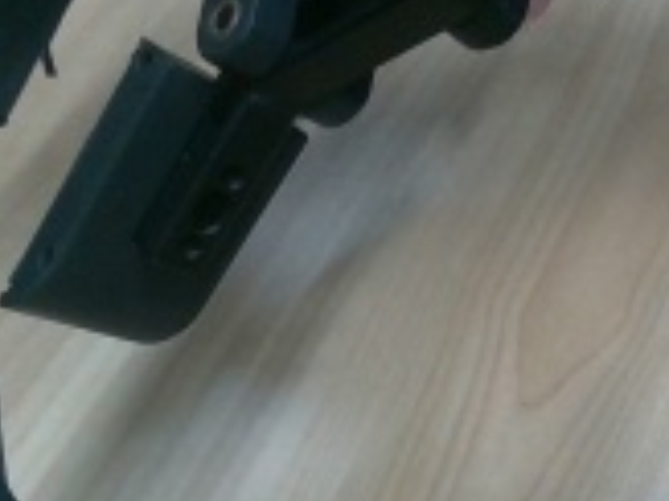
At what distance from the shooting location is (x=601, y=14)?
26.8cm

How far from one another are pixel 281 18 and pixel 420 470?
0.375 ft

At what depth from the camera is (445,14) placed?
0.106m

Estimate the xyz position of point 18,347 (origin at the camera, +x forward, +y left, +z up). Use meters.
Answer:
(0.221, 0.079, -0.024)

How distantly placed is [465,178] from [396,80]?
0.137ft

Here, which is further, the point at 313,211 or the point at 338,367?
the point at 313,211

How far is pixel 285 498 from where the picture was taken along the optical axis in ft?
0.619

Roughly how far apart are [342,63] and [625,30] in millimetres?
178

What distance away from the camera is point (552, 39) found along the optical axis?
10.39 inches

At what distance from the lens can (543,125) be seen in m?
0.245

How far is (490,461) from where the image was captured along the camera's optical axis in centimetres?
18.9

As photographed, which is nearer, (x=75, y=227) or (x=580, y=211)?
(x=75, y=227)

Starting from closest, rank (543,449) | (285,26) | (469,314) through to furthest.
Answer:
1. (285,26)
2. (543,449)
3. (469,314)

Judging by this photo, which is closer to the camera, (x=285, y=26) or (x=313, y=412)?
(x=285, y=26)

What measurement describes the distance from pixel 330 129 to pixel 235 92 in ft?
0.465

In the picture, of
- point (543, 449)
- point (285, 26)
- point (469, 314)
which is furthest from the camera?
point (469, 314)

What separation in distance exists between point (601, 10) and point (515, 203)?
77 mm

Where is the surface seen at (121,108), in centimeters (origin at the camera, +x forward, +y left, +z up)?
(11.2, 2.6, 1.7)

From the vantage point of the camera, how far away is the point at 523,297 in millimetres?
213

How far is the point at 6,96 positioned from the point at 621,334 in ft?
0.470

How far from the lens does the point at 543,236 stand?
0.730 feet

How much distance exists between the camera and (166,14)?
290 millimetres

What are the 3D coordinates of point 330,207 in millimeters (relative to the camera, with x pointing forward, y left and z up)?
(236, 1, 11)
